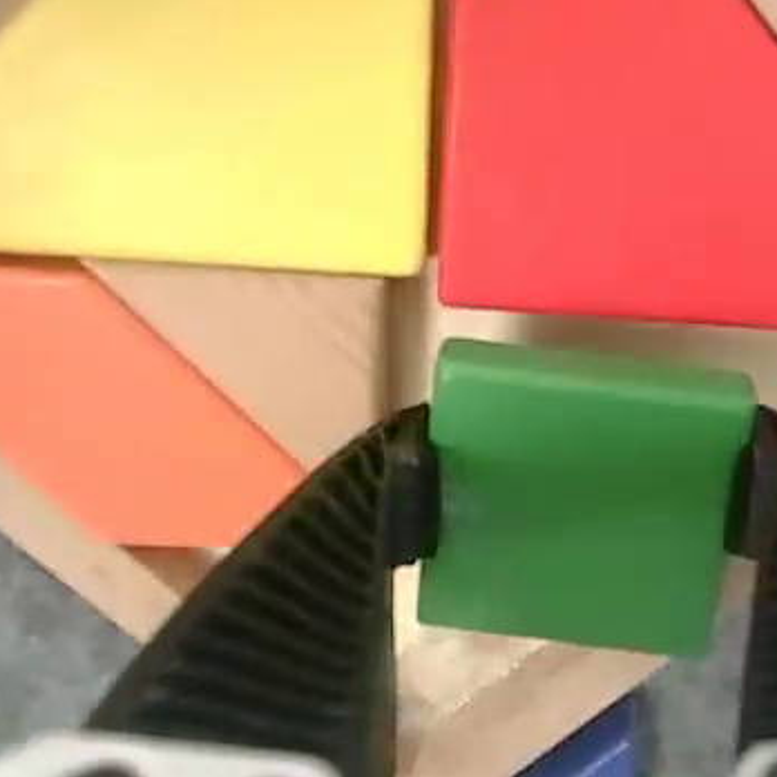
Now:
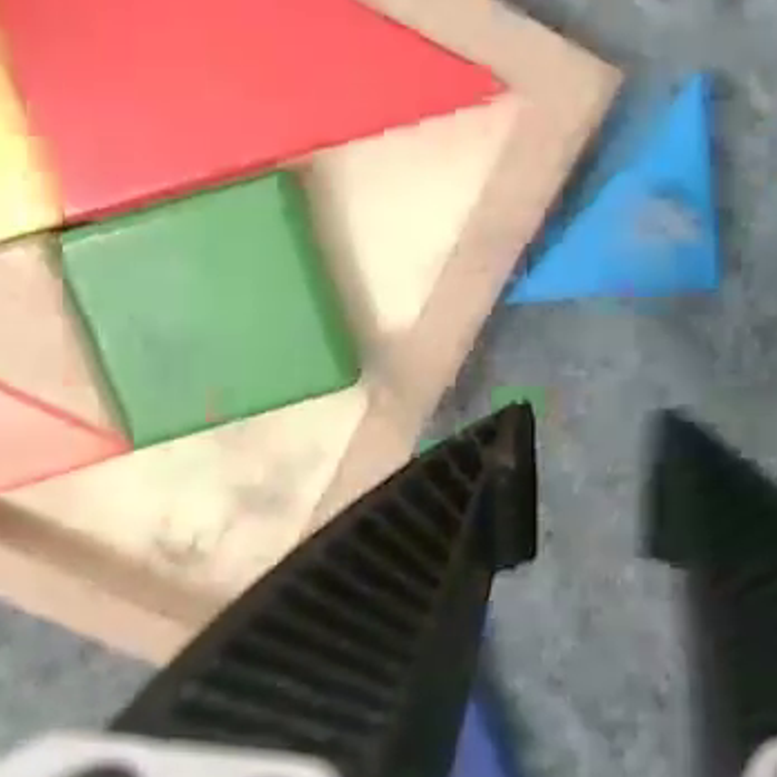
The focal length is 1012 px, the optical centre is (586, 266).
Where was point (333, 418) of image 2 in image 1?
hidden
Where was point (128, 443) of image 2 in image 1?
hidden
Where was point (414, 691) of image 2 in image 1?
on the gripper
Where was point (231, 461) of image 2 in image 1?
hidden
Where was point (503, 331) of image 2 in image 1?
out of view
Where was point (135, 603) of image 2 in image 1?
hidden
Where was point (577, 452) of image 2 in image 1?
out of view
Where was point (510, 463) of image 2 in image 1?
on the gripper
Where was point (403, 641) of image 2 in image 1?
on the gripper
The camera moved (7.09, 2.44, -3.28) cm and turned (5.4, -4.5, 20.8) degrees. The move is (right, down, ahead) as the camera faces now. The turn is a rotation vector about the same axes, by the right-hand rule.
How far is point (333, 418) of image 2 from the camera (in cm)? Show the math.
In image 1: hidden, so can't triangulate
Estimated depth ≈ 16.8 cm
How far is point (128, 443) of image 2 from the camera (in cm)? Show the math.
In image 1: hidden, so can't triangulate
Estimated depth ≈ 15.8 cm
